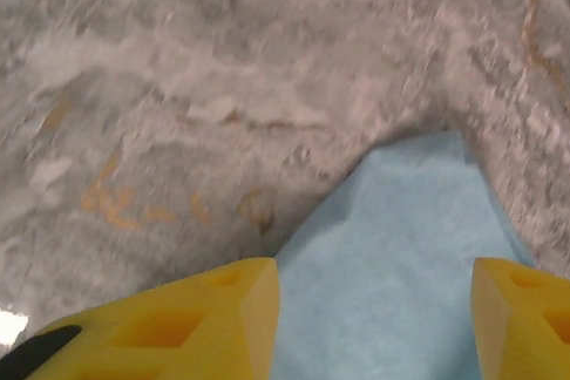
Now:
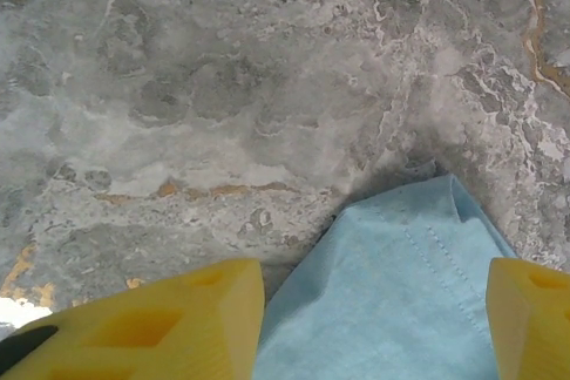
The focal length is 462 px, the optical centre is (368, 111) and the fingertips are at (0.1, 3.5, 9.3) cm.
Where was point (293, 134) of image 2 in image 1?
[336, 85]
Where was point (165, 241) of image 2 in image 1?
[224, 163]
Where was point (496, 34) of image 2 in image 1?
[498, 24]
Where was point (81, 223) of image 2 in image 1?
[161, 139]
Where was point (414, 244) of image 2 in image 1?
[422, 191]
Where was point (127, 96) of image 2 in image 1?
[213, 38]
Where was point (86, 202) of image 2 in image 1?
[167, 121]
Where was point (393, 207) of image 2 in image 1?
[409, 156]
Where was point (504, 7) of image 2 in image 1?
[506, 4]
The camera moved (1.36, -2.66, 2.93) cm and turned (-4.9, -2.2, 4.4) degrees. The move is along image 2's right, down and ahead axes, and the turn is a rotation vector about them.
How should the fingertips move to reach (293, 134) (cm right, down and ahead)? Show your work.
Same point in image 1: (336, 85)
Lens distortion: small
Without the rotation = (336, 85) rotated by (4.9, 2.2, -4.4) degrees = (350, 47)
Parallax in y = 47 − 134 = -87 px
Pixels from centre = 47 − 111 = -64 px
Depth = (focal length × move down − pixels from centre × move ahead) / parallax = (462 × (-2.66) − (-64) × 2.93) / (-87) = (-1228.92 − (-187.52)) / (-87) = -1041.4 / (-87) = 12.0 cm
Right of the camera = (x − centre x) × depth / focal length = (293 − 368) × 12.0 / 462 = -1.9 cm
Down from the camera = (y − centre y) × depth / focal length = (134 − 111) × 12.0 / 462 = 0.6 cm
Offset = (right, down, depth) − fingertips = (-1.9, 0.6, 12.0) − (0.1, 3.5, 9.3) = (-2.0, -2.9, 2.7) cm
Between the fingers? no
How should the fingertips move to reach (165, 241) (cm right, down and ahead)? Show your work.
Same point in image 1: (224, 163)
Lens distortion: small
Without the rotation = (224, 163) rotated by (4.9, 2.2, -4.4) degrees = (247, 133)
Parallax in y = 133 − 241 = -108 px
Pixels from centre = 133 − 111 = 22 px
Depth = (focal length × move down − pixels from centre × move ahead) / parallax = (462 × (-2.66) − 22 × 2.93) / (-108) = (-1228.92 − 64.46) / (-108) = -1293.38 / (-108) = 12.0 cm
Right of the camera = (x − centre x) × depth / focal length = (165 − 368) × 12.0 / 462 = -5.3 cm
Down from the camera = (y − centre y) × depth / focal length = (241 − 111) × 12.0 / 462 = 3.4 cm
Offset = (right, down, depth) − fingertips = (-5.3, 3.4, 12.0) − (0.1, 3.5, 9.3) = (-5.4, -0.1, 2.7) cm
Between the fingers? no
